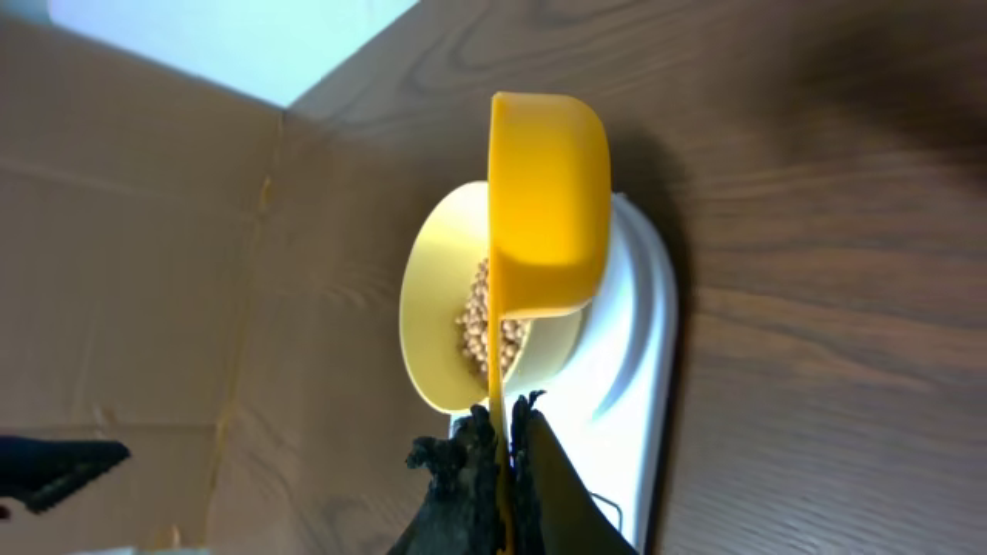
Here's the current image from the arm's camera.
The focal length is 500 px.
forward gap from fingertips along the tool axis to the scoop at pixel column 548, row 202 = 4cm.
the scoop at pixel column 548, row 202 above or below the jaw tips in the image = Above.
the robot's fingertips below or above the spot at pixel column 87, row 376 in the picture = Below.
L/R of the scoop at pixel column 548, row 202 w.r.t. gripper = Right.
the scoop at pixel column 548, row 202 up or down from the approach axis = Up.
